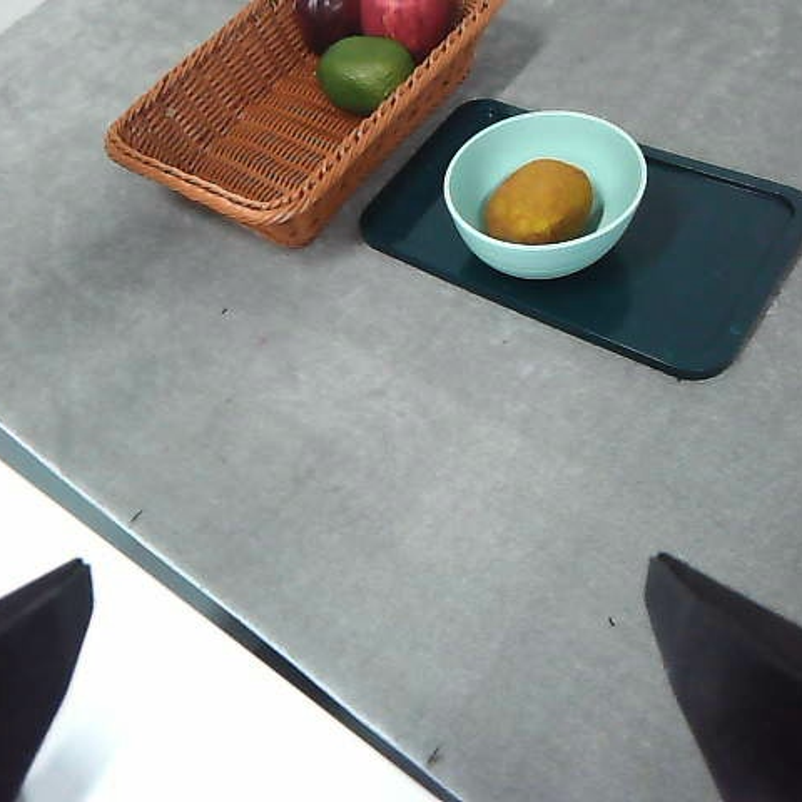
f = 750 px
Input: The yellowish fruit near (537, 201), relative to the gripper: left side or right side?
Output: Right.
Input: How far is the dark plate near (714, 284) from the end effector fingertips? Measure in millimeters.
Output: ~408 millimeters.
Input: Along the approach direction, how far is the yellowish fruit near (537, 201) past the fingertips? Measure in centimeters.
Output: ~36.8 centimeters.
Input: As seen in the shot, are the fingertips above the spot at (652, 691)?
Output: Yes.
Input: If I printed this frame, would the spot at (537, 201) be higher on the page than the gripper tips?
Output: Yes.
